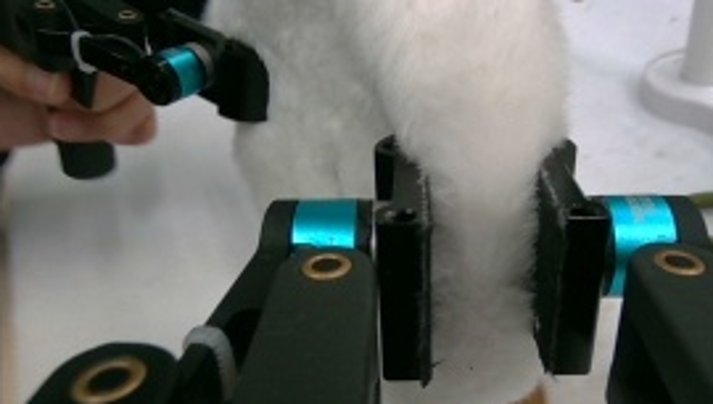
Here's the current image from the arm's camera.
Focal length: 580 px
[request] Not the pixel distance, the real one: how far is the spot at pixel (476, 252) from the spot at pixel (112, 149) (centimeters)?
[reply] 23.8 centimeters
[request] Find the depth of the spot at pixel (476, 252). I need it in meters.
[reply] 0.098 meters
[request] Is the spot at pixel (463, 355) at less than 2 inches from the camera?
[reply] No
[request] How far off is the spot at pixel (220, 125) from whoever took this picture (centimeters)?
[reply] 37.6 centimeters
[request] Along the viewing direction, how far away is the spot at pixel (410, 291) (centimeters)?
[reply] 8.5 centimeters
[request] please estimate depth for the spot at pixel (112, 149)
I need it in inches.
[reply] 11.4 inches
